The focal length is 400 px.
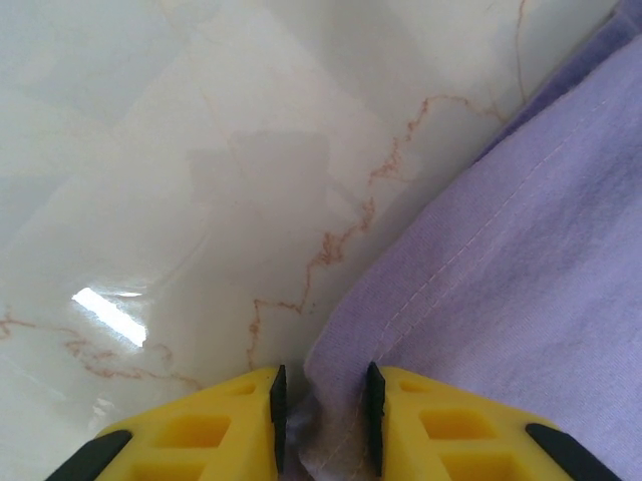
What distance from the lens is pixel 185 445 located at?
68mm

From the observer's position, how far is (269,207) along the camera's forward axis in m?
0.09

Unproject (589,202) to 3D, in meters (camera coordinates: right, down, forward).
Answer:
(0.067, -0.009, 0.098)

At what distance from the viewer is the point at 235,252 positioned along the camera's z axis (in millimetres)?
87

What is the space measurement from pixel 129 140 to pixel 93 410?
6.0 cm

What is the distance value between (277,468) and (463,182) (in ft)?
0.25

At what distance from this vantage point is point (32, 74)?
7.6cm

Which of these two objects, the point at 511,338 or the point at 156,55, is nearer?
the point at 156,55

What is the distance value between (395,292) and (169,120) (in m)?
0.06

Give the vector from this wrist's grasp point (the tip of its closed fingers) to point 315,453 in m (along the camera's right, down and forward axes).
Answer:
(-0.003, 0.017, 0.002)

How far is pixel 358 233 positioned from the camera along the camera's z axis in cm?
9.1

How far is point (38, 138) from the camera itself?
78mm

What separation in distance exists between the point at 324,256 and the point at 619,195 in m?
0.08

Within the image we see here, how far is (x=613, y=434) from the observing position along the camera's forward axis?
0.366 ft

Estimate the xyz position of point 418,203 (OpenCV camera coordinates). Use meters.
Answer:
(0.023, -0.008, 0.092)

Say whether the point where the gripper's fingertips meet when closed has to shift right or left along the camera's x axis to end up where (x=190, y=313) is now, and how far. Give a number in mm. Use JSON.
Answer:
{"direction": "left", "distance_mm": 31}

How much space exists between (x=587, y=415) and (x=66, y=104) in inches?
5.90

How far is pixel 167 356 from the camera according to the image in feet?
0.29

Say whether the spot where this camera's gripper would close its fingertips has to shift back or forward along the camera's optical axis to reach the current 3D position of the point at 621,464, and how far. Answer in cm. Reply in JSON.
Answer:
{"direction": "forward", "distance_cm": 2.0}

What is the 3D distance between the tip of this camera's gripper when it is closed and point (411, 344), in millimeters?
23

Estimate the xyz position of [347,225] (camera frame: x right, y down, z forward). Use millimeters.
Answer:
(6, -3, 90)

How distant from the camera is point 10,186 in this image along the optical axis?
0.258 ft

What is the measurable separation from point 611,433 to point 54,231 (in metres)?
0.15
